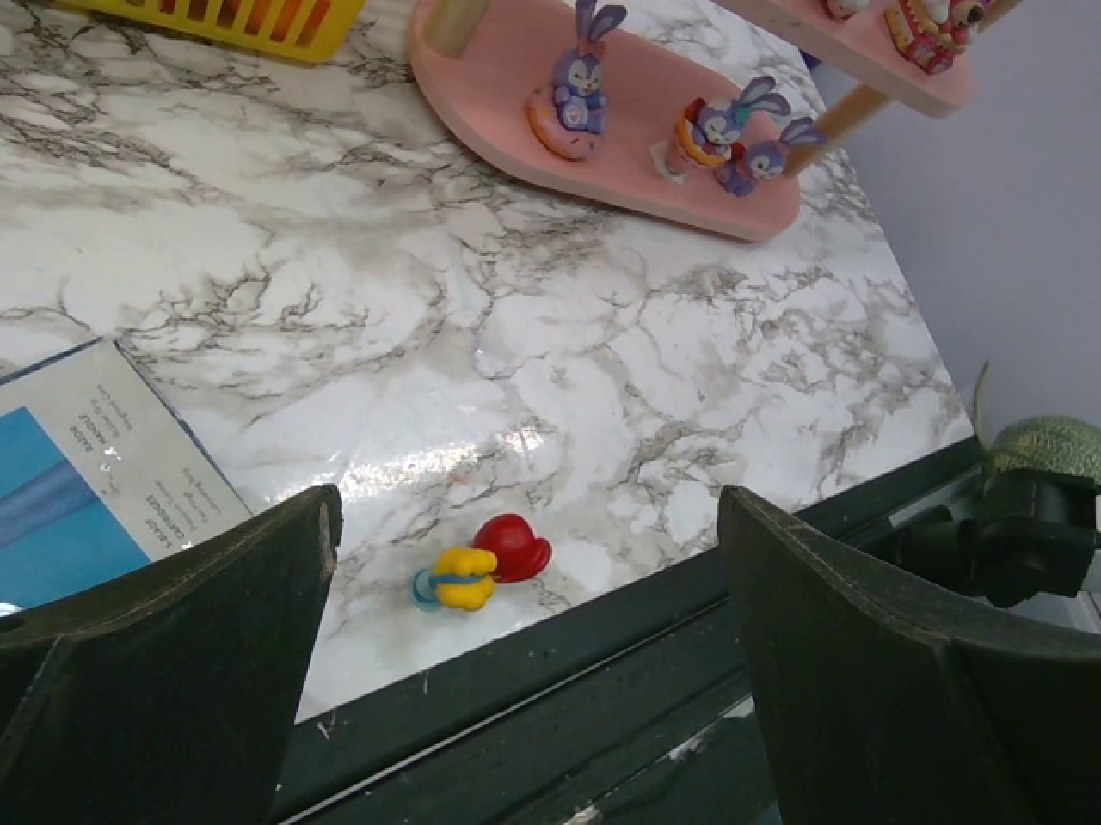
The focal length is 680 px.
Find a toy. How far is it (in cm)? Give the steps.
Location: (931, 30)
Opposite edges: (891, 36), (976, 36)
Span in pixels = 976 - 891 = 85 px
Actual span ≈ 5.4 cm
Distance from the camera = focal length · actual span / span in pixels = 680 · 5.4 / 85 = 43.2 cm
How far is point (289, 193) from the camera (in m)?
0.39
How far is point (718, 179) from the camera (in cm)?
58.0
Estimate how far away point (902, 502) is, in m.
0.62
